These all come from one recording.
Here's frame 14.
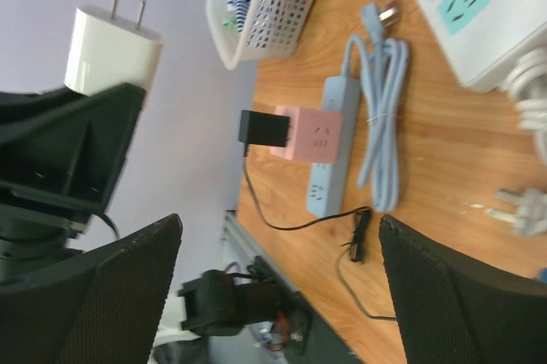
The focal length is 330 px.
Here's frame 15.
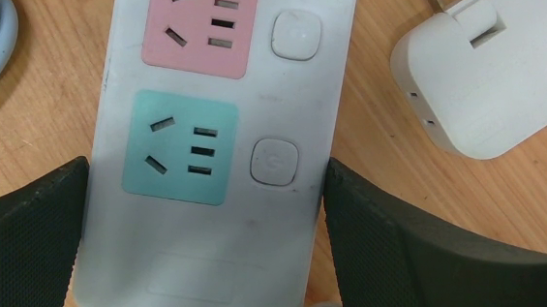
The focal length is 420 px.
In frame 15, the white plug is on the right.
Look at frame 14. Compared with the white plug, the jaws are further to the right in the image.
